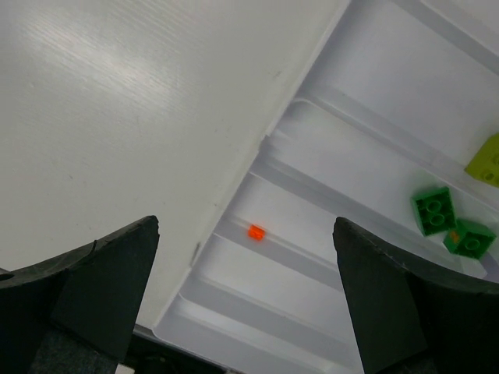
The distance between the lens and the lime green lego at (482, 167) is 274 mm.
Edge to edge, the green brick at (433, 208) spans 36 mm.
